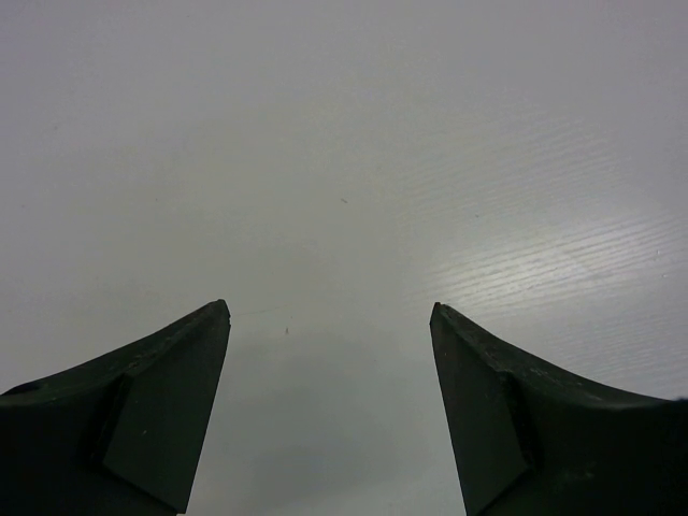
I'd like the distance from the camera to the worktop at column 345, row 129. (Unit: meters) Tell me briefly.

Roughly 0.294 m from the viewpoint.

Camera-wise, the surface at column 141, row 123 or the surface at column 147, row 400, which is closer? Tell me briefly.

That would be the surface at column 147, row 400.

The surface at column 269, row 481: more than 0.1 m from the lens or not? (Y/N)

Y

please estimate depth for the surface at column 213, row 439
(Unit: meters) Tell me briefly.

That's 0.270 m.

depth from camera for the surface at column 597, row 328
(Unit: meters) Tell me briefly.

0.254 m.

